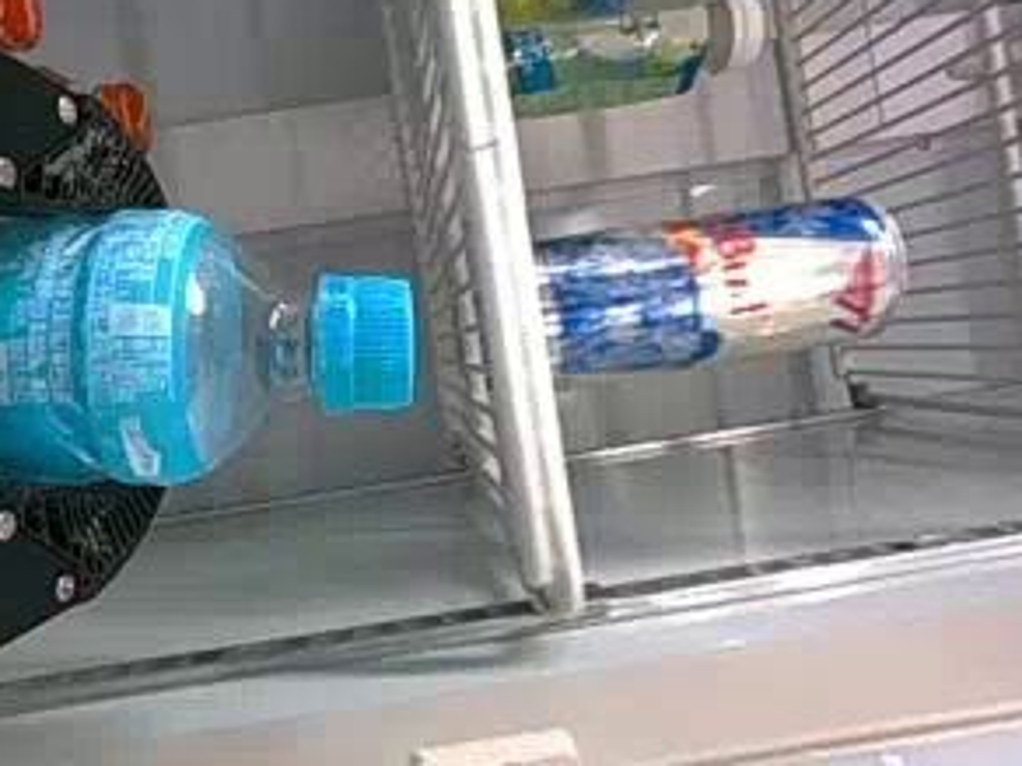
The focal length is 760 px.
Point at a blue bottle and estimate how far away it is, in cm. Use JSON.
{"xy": [64, 351], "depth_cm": 14.9}
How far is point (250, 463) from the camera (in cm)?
54.2
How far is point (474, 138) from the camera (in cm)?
20.6
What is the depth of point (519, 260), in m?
0.206
